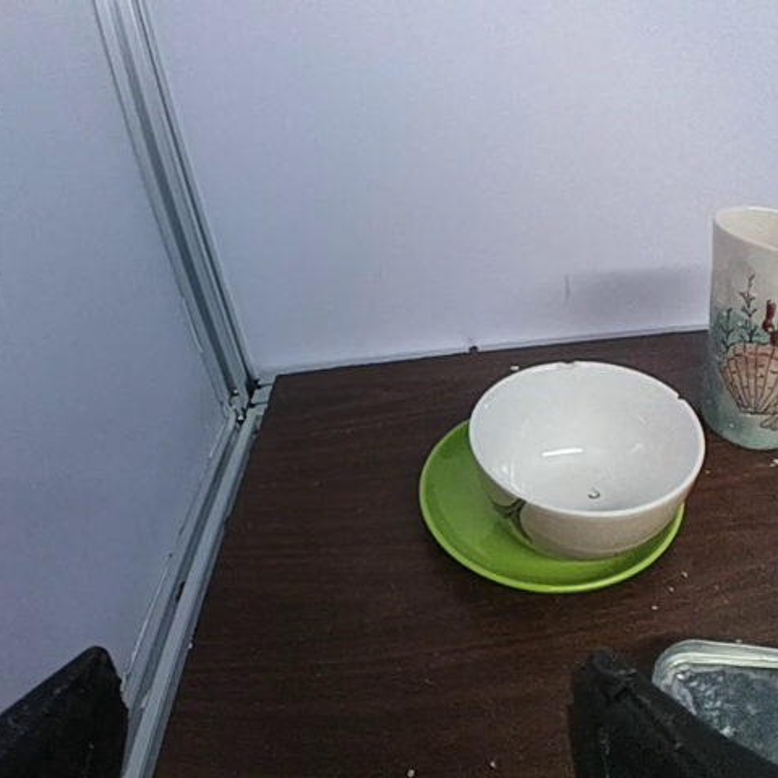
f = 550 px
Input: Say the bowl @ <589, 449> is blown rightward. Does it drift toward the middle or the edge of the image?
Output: The edge
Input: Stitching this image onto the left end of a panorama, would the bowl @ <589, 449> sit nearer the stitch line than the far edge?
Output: Yes
